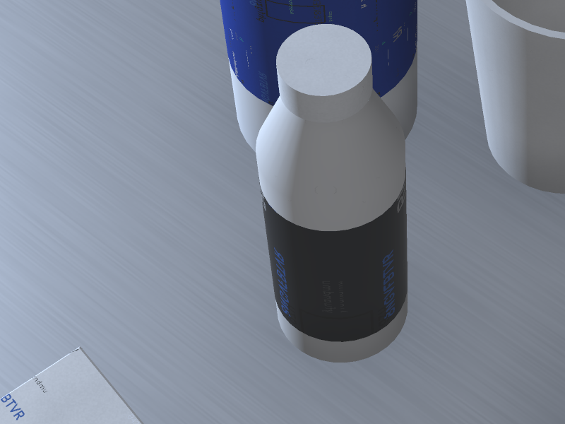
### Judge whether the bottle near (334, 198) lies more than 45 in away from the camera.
no

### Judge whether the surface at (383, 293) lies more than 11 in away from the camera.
yes

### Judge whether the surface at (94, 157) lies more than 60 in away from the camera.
no

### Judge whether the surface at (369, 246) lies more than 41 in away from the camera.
no

